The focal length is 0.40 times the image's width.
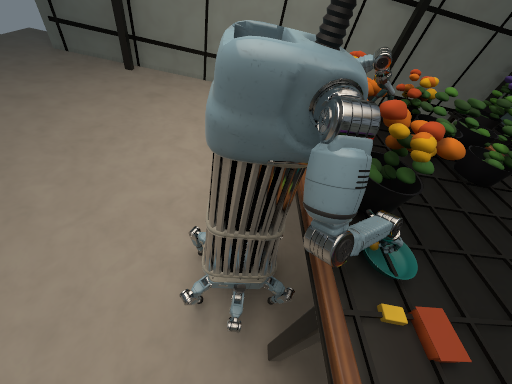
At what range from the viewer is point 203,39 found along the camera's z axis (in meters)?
3.328

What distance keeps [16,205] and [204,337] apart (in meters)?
1.597

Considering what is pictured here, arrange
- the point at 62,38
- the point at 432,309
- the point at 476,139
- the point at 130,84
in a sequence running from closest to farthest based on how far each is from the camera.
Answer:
the point at 432,309
the point at 476,139
the point at 130,84
the point at 62,38

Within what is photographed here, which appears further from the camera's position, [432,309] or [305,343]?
[305,343]

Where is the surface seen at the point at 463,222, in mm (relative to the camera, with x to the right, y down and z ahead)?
(1134, 167, 1185)

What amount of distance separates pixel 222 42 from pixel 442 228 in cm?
131.9

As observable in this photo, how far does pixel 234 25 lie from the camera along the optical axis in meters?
0.560

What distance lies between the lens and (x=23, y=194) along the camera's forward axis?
1.590 meters

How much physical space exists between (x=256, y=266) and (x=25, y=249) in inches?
56.81

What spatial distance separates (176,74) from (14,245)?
10.788 ft

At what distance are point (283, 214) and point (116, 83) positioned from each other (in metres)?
3.408

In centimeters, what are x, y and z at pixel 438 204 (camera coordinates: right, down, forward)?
(105.7, 7.2, 125.6)

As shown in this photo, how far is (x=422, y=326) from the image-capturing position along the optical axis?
2.285 ft

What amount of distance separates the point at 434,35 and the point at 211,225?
14.856 ft

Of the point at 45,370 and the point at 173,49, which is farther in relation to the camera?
the point at 173,49

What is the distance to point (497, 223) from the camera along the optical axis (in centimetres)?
124.3

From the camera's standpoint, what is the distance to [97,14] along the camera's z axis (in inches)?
122.62

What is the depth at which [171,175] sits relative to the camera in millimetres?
2023

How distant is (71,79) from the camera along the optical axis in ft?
9.380

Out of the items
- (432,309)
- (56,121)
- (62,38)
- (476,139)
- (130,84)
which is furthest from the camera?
(62,38)

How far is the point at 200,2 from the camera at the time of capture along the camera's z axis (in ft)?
9.917

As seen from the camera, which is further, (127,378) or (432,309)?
(127,378)

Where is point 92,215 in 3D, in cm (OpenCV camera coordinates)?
(-119.5, 17.2, 158.5)
